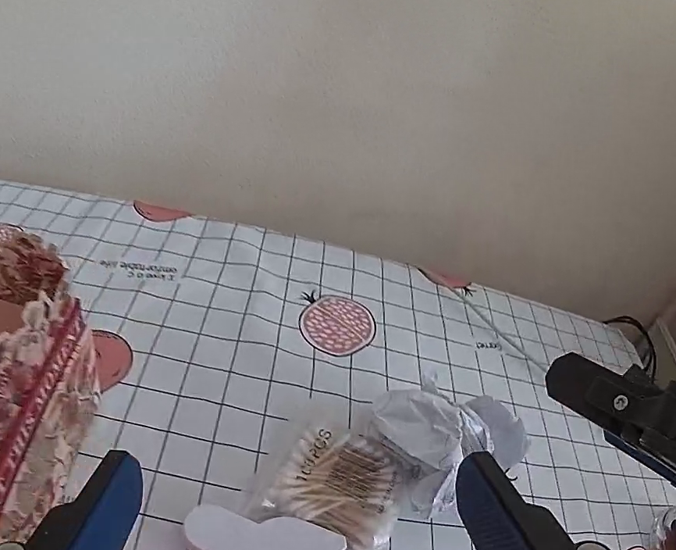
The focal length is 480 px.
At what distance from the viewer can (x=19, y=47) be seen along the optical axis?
0.39m

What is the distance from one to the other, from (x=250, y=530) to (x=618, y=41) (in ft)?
1.72

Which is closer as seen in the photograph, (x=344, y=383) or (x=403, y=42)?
(x=344, y=383)

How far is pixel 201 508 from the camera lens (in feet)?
0.73

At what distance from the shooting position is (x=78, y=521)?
0.236 ft

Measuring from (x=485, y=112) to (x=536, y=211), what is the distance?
132mm

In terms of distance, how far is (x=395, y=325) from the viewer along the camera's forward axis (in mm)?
407

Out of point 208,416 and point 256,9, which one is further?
point 256,9

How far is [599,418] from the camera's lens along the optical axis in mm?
141

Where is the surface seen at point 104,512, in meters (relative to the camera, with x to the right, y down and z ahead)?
(-0.047, 0.047, 0.080)

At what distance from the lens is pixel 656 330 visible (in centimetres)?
56.6

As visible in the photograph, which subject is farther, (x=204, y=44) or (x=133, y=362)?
(x=204, y=44)

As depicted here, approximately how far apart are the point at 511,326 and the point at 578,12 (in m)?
0.32

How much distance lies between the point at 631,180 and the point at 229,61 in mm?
449

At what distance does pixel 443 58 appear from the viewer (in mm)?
416

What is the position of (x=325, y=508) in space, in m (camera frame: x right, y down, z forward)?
(-0.005, 0.123, 0.233)

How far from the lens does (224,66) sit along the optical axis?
0.43 m

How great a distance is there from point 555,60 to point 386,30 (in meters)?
0.17

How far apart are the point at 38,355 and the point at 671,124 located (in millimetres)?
599

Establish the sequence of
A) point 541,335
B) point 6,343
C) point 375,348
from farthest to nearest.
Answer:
1. point 541,335
2. point 375,348
3. point 6,343

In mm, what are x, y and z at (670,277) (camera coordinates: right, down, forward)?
(456, -11, 541)

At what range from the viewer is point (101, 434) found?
0.25 m

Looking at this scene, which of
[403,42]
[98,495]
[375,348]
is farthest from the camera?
[403,42]
